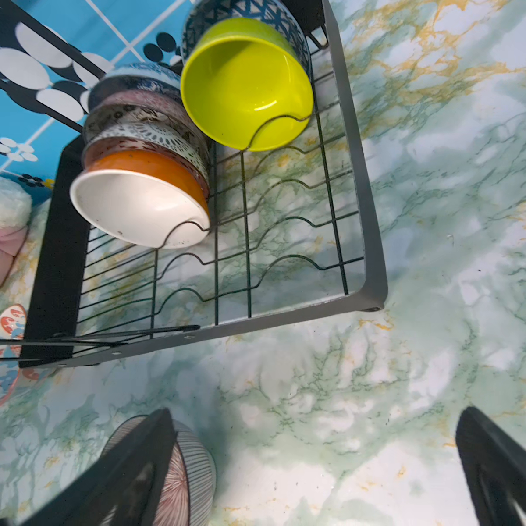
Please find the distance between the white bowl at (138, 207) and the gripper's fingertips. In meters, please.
0.311 meters away.

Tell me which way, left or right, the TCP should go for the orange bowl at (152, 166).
My answer: left.

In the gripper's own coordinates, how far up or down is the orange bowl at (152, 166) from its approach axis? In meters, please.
The TCP, moving up or down in the gripper's own frame to center on the orange bowl at (152, 166), needs to go 0.042 meters up.

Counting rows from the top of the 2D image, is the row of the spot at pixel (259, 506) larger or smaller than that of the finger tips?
The row number is larger for the spot at pixel (259, 506).

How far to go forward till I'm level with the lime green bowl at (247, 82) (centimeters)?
Estimated 26.6 centimeters.

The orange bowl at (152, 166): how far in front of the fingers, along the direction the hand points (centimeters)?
It's 19.1 centimeters.

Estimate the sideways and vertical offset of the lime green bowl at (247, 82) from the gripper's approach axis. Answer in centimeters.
To center the lime green bowl at (247, 82) on the tool axis, the gripper moves 6.1 centimeters to the left and 10.3 centimeters up.

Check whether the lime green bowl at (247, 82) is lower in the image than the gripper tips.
No.

